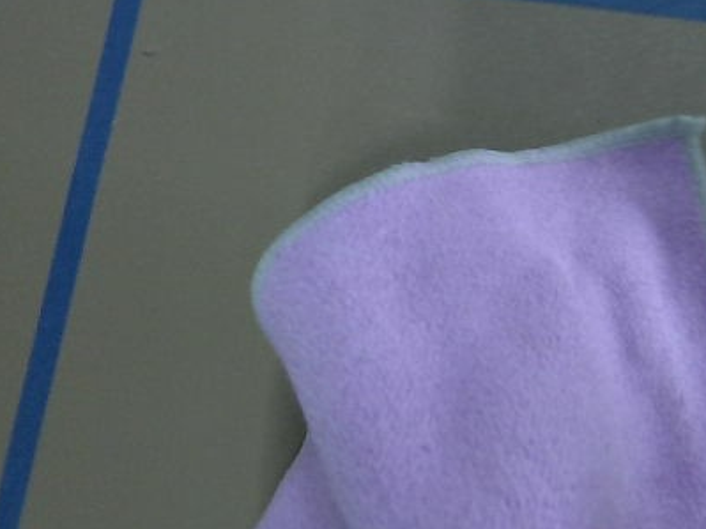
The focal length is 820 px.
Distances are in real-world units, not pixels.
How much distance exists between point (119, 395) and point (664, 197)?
7.14 inches

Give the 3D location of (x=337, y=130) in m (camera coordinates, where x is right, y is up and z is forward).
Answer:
(-0.005, 0.043, 0.262)

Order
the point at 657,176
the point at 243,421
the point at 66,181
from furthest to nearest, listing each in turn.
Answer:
the point at 66,181 > the point at 243,421 > the point at 657,176

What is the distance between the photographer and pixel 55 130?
0.943 ft

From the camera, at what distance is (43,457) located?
276mm

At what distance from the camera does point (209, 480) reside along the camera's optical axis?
0.856 ft

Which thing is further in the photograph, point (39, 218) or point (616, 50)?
point (39, 218)

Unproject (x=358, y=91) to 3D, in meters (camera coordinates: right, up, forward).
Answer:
(0.002, 0.055, 0.262)

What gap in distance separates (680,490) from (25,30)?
259 millimetres

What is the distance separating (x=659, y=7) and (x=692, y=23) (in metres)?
0.011

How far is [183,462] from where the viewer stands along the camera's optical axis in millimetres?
264

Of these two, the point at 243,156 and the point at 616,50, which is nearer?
the point at 616,50

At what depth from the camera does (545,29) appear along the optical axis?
0.814ft

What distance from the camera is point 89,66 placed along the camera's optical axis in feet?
0.940

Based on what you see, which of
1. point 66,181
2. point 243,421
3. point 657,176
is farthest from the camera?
point 66,181

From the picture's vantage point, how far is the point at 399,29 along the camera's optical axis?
0.260 m

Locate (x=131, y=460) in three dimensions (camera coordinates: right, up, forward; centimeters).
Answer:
(-7.1, -6.3, 26.8)

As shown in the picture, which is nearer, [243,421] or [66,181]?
[243,421]

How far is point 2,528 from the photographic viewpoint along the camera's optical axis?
0.278m

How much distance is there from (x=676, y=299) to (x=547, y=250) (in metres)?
0.039

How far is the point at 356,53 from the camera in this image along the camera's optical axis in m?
0.263

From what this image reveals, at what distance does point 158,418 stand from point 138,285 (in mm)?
44

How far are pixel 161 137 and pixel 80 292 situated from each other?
0.058 metres
